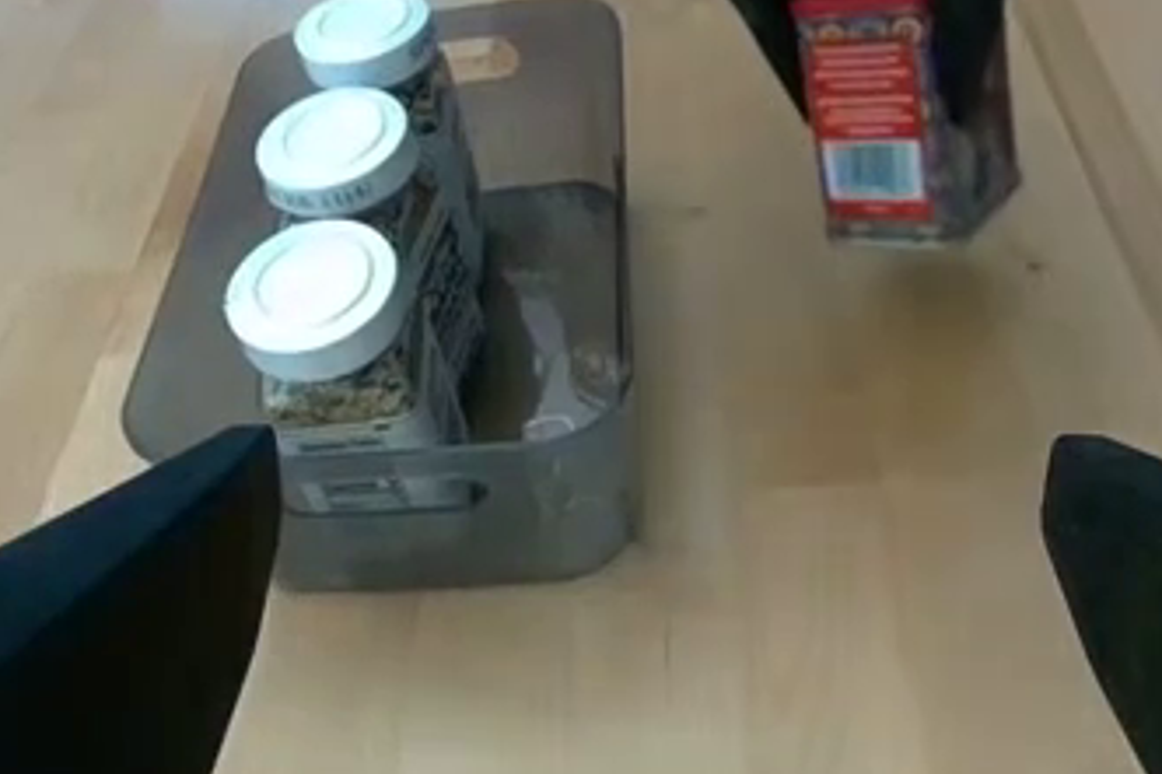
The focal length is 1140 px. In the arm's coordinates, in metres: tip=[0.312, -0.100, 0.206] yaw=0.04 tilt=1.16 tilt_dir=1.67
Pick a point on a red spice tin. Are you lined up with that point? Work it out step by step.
Red spice tin: at (883, 92)
Where the gripper would land, going straight down: below the image
Offset right in the image ≈ 0.076 m
Offset up in the image ≈ 0.207 m
Image right, in the arm's axes = (cos(yaw), sin(yaw)) = (cos(0.04), sin(0.04)) = (0.999, 0.040)
Image up, in the arm's axes = (-sin(yaw), cos(yaw)) = (-0.040, 0.999)
Move = offset right × image right + offset up × image up = 0.076 × (0.999, 0.040) + 0.207 × (-0.040, 0.999) = (0.068, 0.210) m
New position = tip + move = (0.312, -0.100) + (0.068, 0.210) = (0.380, 0.110) m
Length of the move = √(0.068² + 0.210²) = 0.221 m
Lined up (within 0.02 m)? 0.221 ≥ 0.02, so no
